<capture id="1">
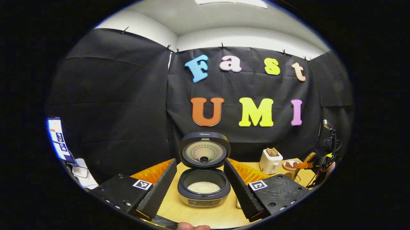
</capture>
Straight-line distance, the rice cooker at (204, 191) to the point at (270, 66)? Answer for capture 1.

126.4 centimeters

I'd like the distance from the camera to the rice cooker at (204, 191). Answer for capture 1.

35.9 centimeters

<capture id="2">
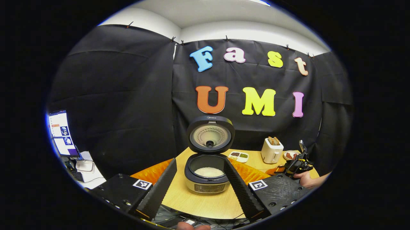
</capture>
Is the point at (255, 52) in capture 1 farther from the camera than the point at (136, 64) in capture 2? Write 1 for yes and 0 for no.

1

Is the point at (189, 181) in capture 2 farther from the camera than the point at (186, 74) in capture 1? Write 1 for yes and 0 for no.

0

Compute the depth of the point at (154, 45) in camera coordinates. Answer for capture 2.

65.5 centimeters

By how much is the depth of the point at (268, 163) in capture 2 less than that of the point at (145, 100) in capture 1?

23.5 centimeters

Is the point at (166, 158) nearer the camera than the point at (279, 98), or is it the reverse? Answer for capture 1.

The point at (279, 98)

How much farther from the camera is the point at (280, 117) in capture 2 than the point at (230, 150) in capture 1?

38.8 centimeters

